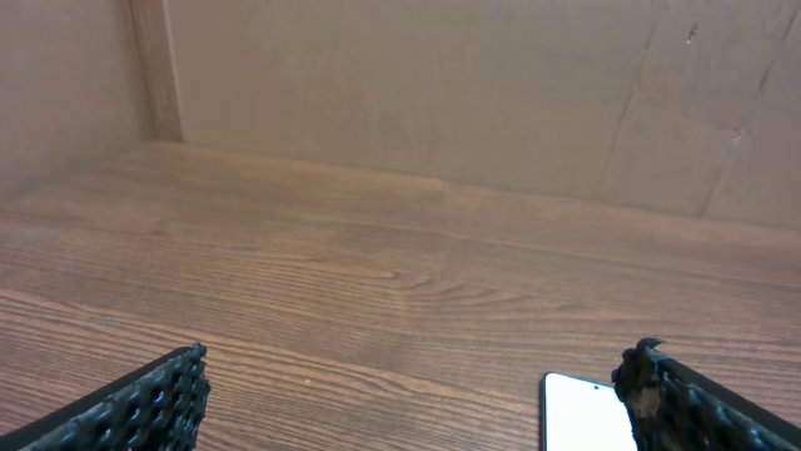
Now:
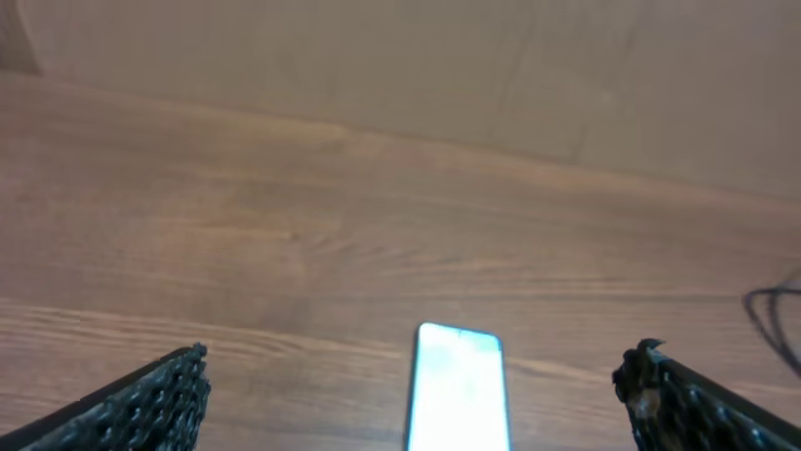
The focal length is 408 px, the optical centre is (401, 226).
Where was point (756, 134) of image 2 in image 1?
out of view
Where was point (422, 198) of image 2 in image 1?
[530, 245]
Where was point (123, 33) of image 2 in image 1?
[251, 101]
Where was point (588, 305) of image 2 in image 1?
[762, 370]
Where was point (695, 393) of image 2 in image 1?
on the gripper
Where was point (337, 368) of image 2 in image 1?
[447, 415]
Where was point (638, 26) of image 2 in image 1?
[773, 59]
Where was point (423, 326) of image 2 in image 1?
[549, 376]
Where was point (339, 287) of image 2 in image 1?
[446, 327]
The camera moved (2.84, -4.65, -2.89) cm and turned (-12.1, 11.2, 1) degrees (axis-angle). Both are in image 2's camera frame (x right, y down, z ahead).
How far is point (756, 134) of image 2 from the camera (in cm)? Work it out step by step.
Match in image 1: out of view, so can't triangulate
Depth ≈ 62.6 cm
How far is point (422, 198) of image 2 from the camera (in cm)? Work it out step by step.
Match in image 1: (530, 245)
Lens distortion: small
With the camera's turn undone = (530, 245) rotated by (12.1, -11.2, -1) degrees = (447, 157)
Parallax in y = 157 − 198 = -41 px
Pixels from centre = 157 − 226 = -69 px
Depth = (focal length × move down − pixels from centre × move ahead) ÷ parallax = (408 × (-4.65) − (-69) × (-2.89)) ÷ (-41) = (-1897.2 − 199.41) ÷ (-41) = -2096.61 ÷ (-41) = 51.1 cm
